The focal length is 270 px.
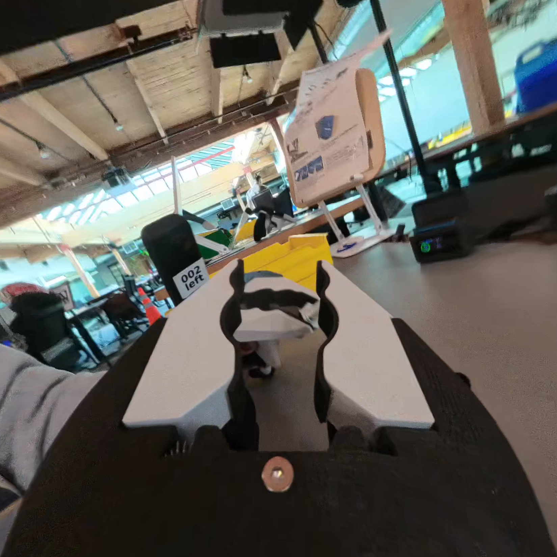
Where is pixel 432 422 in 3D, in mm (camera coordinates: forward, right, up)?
(61, 35, -33)

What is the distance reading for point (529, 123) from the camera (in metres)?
1.375

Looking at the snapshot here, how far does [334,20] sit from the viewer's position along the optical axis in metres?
4.394

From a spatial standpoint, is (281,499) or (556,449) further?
(556,449)

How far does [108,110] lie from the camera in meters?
4.392

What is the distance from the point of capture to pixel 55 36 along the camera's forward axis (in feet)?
5.804

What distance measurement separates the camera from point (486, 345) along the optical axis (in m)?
0.215

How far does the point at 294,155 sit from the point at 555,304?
711mm

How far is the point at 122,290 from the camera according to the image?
4427mm

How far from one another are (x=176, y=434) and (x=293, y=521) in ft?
0.105

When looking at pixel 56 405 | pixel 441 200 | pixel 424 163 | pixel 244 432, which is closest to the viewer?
pixel 244 432

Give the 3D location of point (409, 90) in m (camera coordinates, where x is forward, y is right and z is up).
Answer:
(4.368, 2.075, 2.960)

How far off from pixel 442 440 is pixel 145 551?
0.194 ft

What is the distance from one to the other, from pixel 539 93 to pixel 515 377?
1.850 m

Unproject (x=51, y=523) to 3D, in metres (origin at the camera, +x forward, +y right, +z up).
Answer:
(0.047, -0.040, -0.043)

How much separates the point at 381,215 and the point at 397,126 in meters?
4.356

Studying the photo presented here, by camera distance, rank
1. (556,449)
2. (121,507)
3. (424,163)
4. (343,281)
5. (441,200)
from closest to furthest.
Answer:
(121,507) < (343,281) < (556,449) < (441,200) < (424,163)

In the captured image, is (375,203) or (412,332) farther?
(375,203)

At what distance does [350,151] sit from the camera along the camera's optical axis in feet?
2.119

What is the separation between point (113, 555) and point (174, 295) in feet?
0.817

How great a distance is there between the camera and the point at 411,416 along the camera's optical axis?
0.063m

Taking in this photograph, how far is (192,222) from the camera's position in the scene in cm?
196.4
